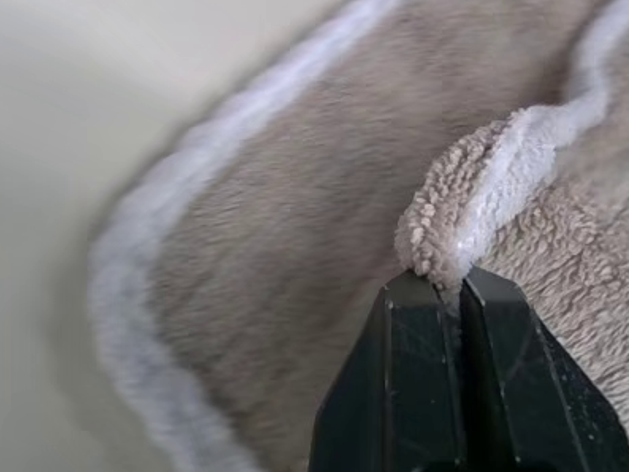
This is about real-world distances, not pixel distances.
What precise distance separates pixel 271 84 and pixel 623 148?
79mm

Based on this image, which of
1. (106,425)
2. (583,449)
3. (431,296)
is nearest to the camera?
(583,449)

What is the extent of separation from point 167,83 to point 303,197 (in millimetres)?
39

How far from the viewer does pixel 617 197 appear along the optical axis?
0.126 m

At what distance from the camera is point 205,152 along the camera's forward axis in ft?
0.432

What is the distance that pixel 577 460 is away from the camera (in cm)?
5.8

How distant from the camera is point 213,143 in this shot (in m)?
0.132

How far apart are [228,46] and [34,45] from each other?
0.040 meters

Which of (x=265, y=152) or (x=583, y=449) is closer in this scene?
(x=583, y=449)

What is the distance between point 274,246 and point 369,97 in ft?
0.134

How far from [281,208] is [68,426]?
0.056 m

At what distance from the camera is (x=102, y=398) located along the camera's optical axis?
119 millimetres

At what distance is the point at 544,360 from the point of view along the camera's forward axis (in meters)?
0.067

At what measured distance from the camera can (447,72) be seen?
0.469ft

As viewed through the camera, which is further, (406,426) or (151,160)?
(151,160)

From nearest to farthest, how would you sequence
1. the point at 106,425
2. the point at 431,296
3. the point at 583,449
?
the point at 583,449, the point at 431,296, the point at 106,425

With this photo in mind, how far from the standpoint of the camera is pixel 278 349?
0.389ft

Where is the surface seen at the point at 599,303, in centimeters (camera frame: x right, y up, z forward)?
(5.3, -1.3, 11.1)

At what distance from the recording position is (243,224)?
12.6 centimetres

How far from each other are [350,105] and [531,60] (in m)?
0.045

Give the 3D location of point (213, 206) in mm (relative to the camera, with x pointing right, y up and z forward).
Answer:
(-20, 6, 128)

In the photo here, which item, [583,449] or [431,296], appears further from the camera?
[431,296]

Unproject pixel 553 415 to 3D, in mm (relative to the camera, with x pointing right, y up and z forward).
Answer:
(25, -19, 61)
